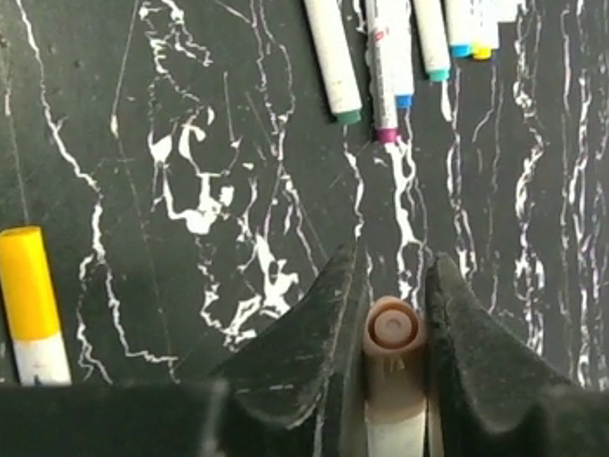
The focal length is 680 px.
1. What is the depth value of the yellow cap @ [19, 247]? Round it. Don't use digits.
Seven inches
